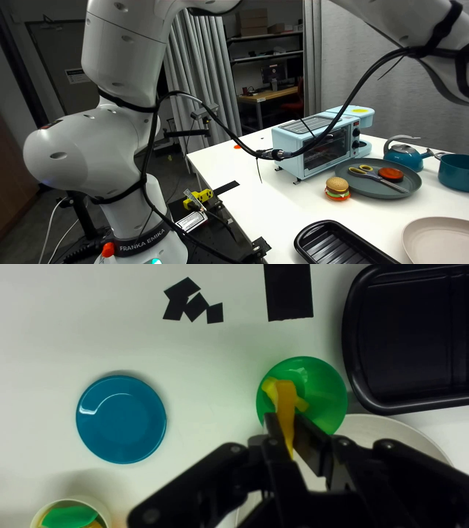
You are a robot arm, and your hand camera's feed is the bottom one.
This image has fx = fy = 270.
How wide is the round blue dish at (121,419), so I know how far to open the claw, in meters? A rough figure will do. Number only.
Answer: 0.10
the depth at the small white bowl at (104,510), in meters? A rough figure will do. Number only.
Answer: 0.29
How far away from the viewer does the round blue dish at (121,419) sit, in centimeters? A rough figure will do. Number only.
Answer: 30
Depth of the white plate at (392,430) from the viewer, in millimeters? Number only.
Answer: 293
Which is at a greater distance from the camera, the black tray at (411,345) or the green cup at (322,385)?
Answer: black tray
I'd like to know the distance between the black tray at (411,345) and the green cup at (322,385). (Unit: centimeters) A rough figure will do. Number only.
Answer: 13
